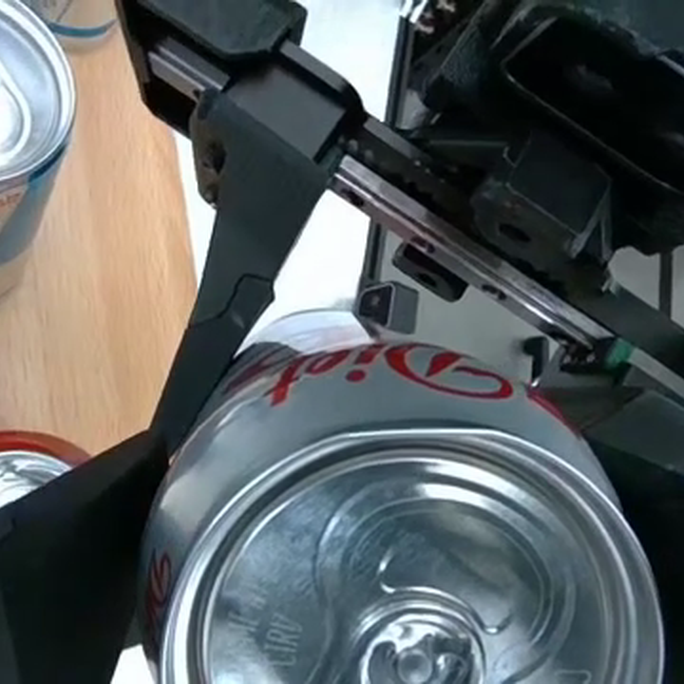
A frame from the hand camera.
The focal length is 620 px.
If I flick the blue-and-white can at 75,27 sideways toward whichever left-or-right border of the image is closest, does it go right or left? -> Left.
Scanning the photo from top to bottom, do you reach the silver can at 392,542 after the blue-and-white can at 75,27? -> Yes.
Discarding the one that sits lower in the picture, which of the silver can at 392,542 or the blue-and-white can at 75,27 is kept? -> The blue-and-white can.
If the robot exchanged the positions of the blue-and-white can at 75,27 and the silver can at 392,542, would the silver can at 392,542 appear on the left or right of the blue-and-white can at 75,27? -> Left.
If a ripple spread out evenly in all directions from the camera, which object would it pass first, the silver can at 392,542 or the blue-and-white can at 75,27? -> The silver can.
